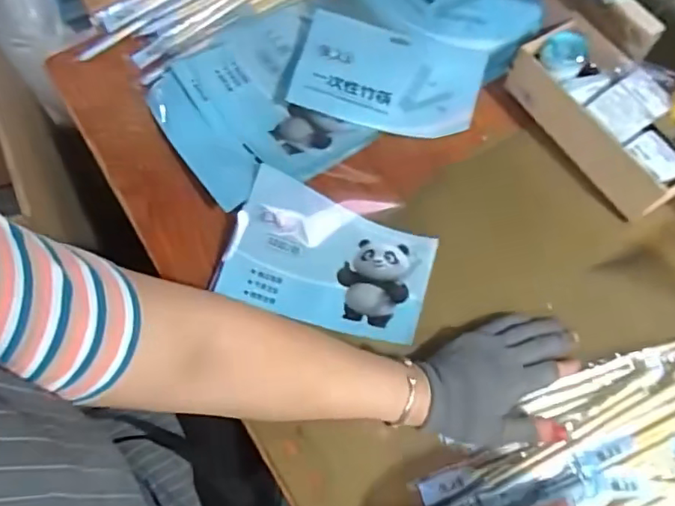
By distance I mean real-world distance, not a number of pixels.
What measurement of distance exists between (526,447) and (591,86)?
36.5cm

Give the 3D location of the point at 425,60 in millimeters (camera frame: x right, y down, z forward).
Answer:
(96, -211, 637)

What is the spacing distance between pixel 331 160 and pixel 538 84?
234mm

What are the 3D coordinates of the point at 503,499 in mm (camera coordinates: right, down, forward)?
(135, 202, 474)

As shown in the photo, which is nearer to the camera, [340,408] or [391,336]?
[340,408]

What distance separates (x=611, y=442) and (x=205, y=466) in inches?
14.32

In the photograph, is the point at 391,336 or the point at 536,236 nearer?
the point at 391,336

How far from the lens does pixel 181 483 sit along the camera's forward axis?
52.0 centimetres

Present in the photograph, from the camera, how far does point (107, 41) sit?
26.52 inches

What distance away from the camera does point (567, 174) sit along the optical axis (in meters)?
0.612

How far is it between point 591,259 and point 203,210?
398mm

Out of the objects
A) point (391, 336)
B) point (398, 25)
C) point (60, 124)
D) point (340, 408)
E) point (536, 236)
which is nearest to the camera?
point (340, 408)

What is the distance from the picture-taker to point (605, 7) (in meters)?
0.589

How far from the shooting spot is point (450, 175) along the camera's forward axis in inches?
24.24

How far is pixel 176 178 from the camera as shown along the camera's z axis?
616 mm

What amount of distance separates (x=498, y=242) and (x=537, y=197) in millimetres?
62

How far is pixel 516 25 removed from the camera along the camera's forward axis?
2.087ft

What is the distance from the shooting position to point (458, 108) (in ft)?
2.078

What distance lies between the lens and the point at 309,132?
61.8 cm

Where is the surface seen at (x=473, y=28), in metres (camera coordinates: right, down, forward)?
(0.151, -0.251, 0.649)

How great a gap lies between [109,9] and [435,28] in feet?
1.242

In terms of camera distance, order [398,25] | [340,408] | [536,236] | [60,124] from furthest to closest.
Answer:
[60,124] → [398,25] → [536,236] → [340,408]

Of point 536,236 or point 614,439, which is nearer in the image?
point 614,439
